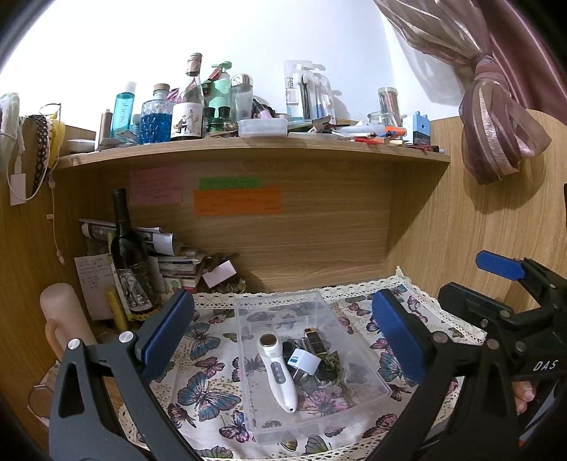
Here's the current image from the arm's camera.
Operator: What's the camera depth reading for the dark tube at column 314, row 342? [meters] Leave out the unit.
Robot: 0.343
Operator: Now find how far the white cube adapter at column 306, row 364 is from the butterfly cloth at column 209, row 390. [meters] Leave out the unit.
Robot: 0.147
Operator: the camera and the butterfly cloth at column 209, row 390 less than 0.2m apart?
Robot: No.
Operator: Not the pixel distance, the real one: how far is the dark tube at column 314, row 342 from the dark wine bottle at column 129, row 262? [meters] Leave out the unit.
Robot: 0.350
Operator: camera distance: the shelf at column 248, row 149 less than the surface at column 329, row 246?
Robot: Yes.
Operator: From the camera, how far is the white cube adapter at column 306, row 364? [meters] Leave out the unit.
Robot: 0.265
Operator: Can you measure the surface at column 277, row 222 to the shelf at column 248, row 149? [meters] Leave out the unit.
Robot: 0.262
